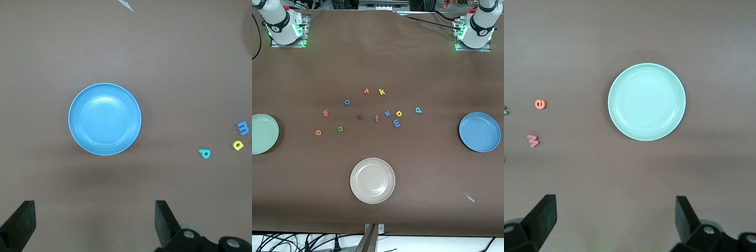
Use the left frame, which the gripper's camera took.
[INFO] measured depth of the sky-blue plate seen at (105, 118): 56.6cm.
[INFO] the sky-blue plate seen at (105, 118) width estimate: 19.8cm.
